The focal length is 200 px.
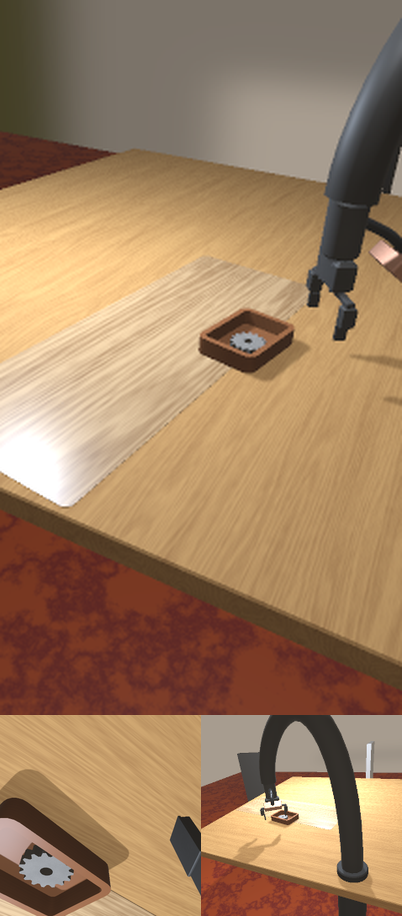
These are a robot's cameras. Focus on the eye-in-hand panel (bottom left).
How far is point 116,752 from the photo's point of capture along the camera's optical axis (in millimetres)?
130

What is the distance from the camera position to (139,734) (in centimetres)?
12.5

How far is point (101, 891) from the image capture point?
0.181 metres

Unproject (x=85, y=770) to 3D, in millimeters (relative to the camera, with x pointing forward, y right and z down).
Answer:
(136, -10, -30)

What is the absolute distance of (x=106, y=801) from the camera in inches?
6.00

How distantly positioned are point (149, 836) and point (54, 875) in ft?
0.296

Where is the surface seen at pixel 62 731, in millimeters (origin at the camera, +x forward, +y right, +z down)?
(120, -23, -50)

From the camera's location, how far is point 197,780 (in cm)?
14.7

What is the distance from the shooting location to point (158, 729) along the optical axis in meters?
0.124

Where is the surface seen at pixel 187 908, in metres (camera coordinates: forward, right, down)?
(0.254, 0.102, 0.110)

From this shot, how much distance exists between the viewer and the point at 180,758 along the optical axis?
13.7 cm

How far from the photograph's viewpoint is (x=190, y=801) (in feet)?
0.518

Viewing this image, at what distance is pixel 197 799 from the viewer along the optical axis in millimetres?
157

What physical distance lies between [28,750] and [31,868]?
100 mm
